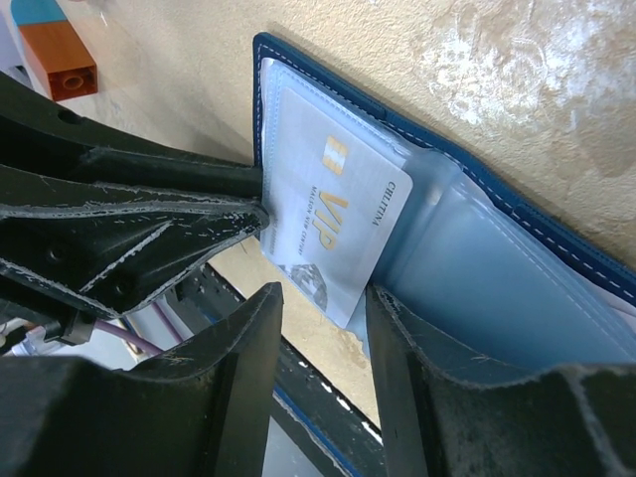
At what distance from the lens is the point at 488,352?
0.115m

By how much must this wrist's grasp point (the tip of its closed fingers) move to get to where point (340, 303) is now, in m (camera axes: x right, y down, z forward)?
(0.007, 0.006, 0.011)

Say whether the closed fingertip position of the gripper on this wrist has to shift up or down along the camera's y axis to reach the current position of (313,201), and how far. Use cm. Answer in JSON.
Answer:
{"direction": "up", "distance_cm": 3.3}

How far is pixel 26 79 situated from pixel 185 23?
17.72 inches

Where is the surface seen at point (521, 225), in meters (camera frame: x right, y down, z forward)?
(0.047, -0.005, 0.094)

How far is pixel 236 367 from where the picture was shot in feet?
0.246

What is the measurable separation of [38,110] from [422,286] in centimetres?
15.3

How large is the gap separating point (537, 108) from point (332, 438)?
23.2 cm

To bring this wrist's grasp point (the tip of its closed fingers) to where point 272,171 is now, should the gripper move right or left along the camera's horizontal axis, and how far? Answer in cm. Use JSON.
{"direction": "left", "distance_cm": 1.9}

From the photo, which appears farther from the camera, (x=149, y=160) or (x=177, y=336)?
(x=177, y=336)

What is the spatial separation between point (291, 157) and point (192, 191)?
0.050 m

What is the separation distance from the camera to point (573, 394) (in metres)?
0.032

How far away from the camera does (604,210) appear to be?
8.4cm

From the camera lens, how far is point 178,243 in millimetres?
156

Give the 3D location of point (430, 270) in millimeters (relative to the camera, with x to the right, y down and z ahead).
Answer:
(32, 8, 118)

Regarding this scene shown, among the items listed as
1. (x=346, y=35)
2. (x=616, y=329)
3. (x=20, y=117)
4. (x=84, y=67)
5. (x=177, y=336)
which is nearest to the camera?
(x=616, y=329)

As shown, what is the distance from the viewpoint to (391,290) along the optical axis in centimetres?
13.6

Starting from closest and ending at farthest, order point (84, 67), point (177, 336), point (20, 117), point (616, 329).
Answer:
point (616, 329) → point (20, 117) → point (84, 67) → point (177, 336)

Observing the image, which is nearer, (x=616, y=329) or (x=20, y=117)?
(x=616, y=329)

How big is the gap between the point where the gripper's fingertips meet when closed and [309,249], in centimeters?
1.8

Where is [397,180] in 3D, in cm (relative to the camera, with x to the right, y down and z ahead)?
(2.0, -1.8, 10.8)

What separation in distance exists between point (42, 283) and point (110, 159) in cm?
5.2

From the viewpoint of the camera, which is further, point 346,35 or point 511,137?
point 346,35

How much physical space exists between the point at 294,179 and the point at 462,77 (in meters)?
0.068

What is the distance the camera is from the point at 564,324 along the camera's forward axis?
9.3 centimetres

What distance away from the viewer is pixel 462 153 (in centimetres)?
10.1

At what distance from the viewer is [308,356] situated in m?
0.231
